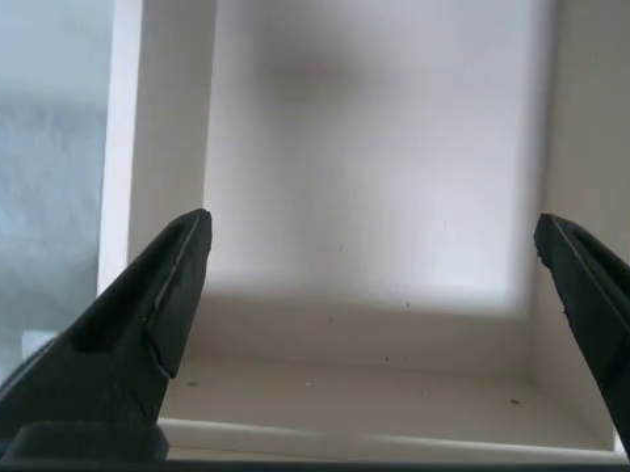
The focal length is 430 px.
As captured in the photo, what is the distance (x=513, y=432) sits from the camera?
29.0cm

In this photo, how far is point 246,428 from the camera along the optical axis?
0.30 m

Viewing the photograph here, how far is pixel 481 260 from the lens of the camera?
0.40m

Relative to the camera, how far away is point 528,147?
391 millimetres

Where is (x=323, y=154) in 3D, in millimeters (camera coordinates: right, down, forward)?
(9, -79, 413)

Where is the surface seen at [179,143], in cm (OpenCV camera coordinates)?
(-11.0, -7.5, 35.7)

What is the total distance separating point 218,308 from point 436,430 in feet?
0.76

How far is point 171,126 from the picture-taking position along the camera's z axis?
341 mm

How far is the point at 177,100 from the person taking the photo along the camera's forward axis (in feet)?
1.14

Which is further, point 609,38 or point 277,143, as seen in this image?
point 277,143

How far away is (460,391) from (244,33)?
0.38 metres

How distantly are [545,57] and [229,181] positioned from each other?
0.32 meters

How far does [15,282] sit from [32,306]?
0.06 metres

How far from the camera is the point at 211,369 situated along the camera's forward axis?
1.300ft

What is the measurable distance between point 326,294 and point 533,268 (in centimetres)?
20.1

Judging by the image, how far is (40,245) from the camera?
828 mm

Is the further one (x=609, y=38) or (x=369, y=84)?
(x=369, y=84)

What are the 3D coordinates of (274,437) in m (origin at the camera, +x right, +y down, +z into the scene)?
(-0.027, 0.137, 0.295)

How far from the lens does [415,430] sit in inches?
11.55

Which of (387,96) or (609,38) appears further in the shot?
(387,96)

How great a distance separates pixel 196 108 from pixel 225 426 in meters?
0.26
